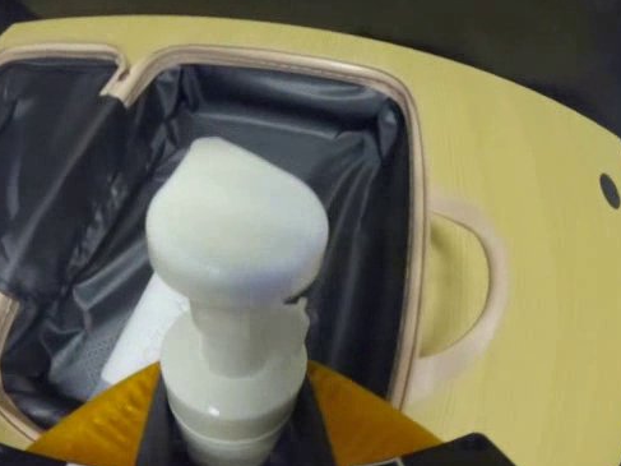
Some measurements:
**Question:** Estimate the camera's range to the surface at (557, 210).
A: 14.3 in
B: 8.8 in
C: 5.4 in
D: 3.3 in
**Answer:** A

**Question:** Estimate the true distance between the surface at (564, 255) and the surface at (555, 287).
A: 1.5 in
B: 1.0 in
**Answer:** A

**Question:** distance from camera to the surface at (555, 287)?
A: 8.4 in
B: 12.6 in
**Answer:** B

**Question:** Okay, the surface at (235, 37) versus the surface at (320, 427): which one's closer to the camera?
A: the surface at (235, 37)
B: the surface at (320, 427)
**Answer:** B

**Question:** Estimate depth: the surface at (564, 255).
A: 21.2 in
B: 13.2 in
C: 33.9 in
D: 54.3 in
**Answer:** B

